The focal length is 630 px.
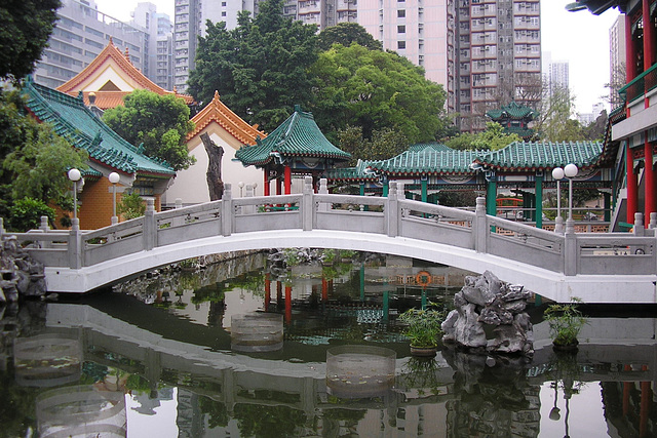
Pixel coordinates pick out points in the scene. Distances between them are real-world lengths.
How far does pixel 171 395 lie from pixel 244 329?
301 cm

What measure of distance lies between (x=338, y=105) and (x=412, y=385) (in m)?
29.1

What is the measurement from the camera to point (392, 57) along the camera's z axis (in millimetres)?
43906

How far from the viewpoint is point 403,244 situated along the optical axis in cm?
1168

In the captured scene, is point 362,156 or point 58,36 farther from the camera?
point 58,36

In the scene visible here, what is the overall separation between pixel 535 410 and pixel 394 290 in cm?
829

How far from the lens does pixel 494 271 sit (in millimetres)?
11109

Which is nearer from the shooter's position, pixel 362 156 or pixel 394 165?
pixel 394 165

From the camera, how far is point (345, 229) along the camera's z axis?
12.2m

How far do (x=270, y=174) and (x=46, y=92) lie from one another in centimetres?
826

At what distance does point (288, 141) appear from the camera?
21.8m

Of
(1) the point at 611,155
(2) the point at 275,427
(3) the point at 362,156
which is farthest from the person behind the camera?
(3) the point at 362,156

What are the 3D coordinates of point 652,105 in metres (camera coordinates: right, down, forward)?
(6.38, -2.25, 12.45)

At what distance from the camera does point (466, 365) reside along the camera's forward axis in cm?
904

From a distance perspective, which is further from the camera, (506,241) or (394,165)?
(394,165)

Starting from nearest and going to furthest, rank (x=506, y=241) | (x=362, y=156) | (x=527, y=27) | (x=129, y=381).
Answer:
(x=129, y=381), (x=506, y=241), (x=362, y=156), (x=527, y=27)

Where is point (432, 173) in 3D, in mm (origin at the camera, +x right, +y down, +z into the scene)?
(3315, -1437, 20109)

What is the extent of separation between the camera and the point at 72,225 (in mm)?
13227

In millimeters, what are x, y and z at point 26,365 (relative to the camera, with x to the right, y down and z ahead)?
(-4171, 2025, 8719)

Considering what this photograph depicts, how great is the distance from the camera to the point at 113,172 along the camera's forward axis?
16.8m

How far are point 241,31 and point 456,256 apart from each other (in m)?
30.1

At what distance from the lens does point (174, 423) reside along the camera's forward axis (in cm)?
696

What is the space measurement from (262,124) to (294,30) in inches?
224
